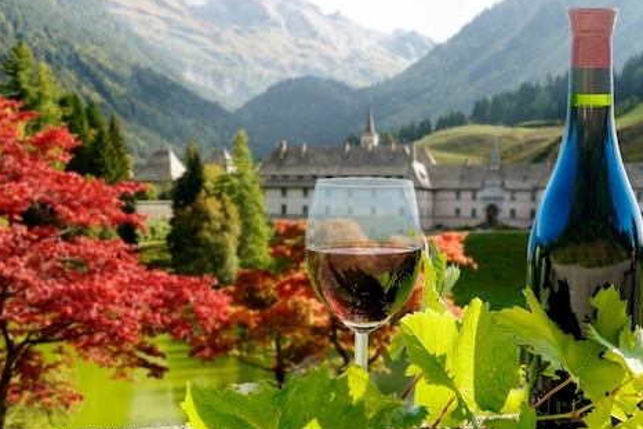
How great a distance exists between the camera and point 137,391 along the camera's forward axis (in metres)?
16.8

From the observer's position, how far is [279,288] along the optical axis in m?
12.4

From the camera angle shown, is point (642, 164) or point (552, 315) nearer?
point (552, 315)

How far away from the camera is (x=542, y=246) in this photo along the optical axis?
1342 mm

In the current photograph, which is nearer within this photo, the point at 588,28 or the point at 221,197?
the point at 588,28

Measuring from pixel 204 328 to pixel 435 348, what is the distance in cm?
879

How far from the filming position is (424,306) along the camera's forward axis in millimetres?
877

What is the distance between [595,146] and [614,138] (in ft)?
0.13

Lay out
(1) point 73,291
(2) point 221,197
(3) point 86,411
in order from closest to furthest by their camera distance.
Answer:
(1) point 73,291, (3) point 86,411, (2) point 221,197

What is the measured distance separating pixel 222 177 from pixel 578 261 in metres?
38.6

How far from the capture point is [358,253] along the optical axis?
48.8 inches

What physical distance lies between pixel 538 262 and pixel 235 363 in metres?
19.1

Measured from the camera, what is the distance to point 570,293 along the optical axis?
4.25ft

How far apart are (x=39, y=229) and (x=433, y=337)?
30.3ft

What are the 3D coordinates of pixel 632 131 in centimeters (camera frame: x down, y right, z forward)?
(-853, 3215, 7866)

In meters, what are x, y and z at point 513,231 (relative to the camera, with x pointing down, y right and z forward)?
(1.23, 14.00, 54.70)

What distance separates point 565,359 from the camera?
74 cm

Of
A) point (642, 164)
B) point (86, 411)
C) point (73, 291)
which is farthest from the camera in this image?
point (642, 164)

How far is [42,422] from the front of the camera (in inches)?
455

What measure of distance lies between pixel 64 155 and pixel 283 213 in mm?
56091

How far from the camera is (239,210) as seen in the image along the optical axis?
3683 cm

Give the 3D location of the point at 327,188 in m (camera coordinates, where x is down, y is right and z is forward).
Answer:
(-0.04, 0.01, 1.22)
